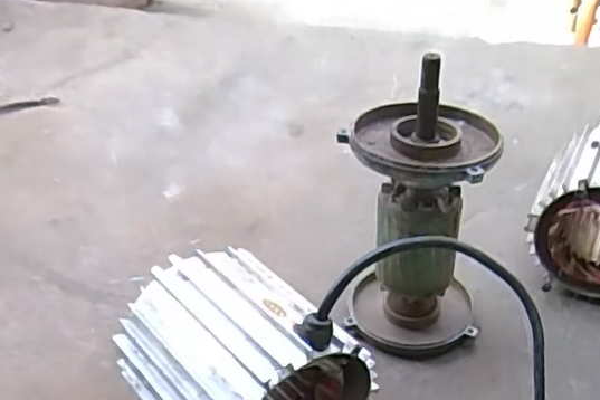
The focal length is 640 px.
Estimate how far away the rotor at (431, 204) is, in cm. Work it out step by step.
Edge pixels: (427, 52), (442, 353)
Physical size ~ 28.3 cm
Apparent size = sqrt((442 - 427)**2 + (353 - 52)**2) = 301 px
Distance = focal length * physical size / apparent size = 640 * 28.3 / 301 = 60.2 cm
